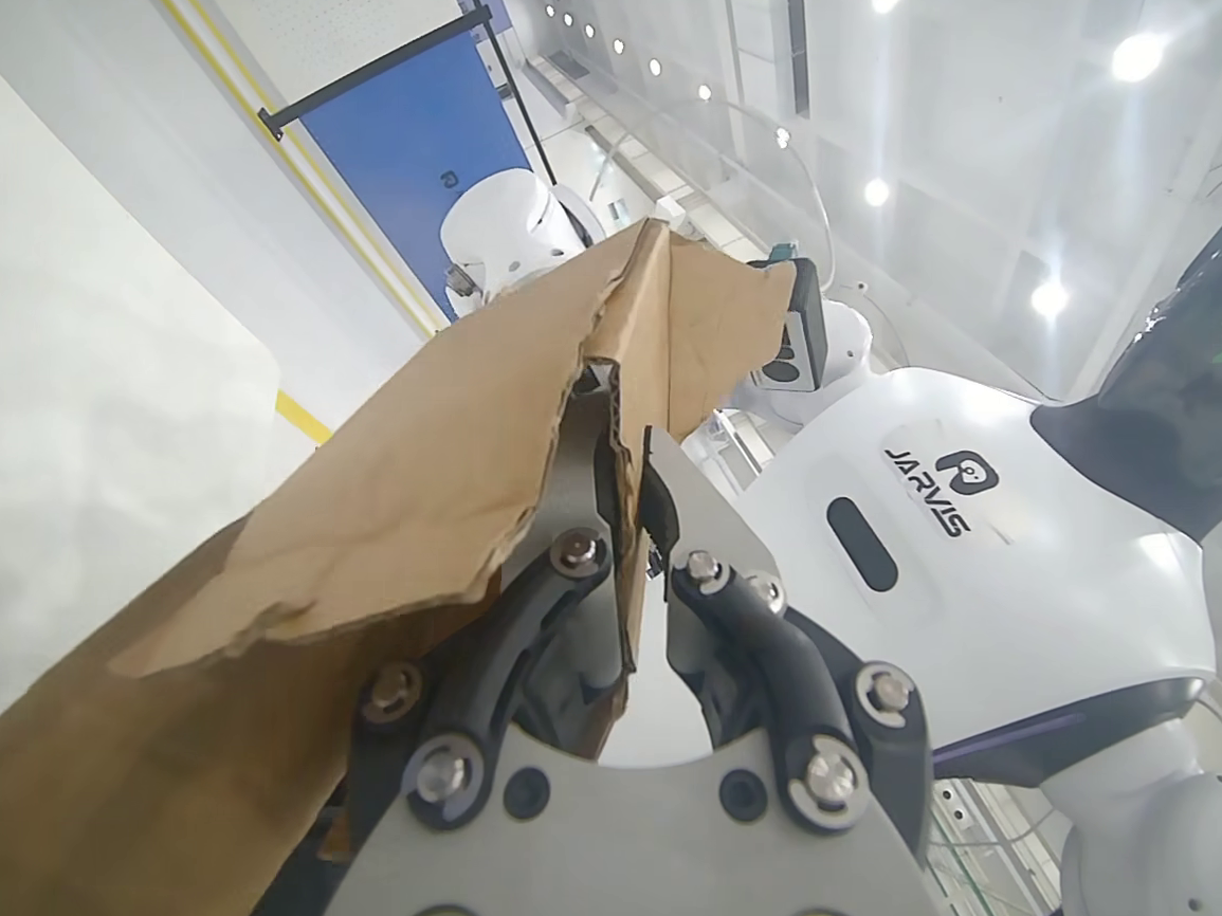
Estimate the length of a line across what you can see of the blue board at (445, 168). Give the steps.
True size ≈ 91.2 cm
Opposite edges: (374, 220), (509, 122)
Size in the image = √((509 - 374)² + (220 - 122)²) = 167 px
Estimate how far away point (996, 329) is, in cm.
434.8
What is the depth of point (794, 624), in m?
0.080
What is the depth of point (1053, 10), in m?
2.852
